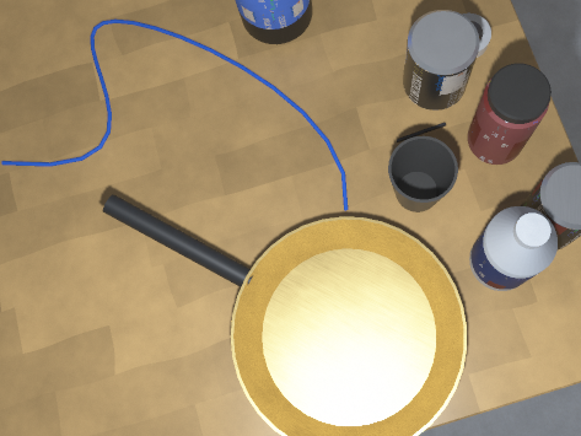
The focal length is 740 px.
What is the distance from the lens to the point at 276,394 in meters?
0.789

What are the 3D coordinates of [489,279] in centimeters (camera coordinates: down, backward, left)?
(6.3, -76.1, -20.4)

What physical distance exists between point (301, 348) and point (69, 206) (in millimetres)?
314

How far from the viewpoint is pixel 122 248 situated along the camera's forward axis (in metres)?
0.852

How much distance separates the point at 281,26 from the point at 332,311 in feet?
1.075

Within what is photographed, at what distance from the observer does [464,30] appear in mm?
752

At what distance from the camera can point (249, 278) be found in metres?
0.785

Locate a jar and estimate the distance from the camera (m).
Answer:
(509, 113), 0.691 m

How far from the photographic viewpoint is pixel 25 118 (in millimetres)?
899

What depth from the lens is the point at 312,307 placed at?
2.664 feet

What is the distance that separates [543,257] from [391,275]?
0.184 m

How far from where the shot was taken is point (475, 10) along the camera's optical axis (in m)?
0.874

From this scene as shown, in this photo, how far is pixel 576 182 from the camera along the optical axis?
0.695 meters

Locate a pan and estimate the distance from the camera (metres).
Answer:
[337, 330], 0.804 metres

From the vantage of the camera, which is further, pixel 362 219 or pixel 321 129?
pixel 321 129

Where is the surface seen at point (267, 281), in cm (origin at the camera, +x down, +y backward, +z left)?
(6.8, -80.6, 2.5)

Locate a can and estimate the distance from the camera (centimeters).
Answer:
[440,59], 74.8 centimeters

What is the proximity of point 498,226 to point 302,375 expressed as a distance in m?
0.263
